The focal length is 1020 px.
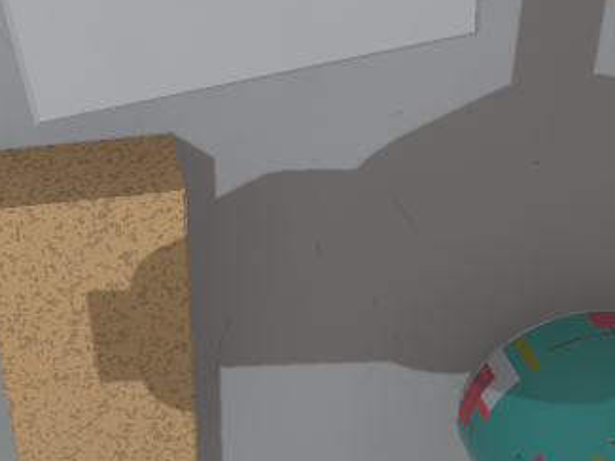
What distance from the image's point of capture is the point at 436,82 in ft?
0.833

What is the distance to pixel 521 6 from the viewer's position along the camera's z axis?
0.249m

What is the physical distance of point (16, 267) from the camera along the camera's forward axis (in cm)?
22.0

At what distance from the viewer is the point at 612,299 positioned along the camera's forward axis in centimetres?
30.5

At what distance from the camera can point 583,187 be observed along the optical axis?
0.281 metres

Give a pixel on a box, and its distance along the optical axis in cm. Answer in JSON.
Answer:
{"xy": [93, 325], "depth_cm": 23.3}
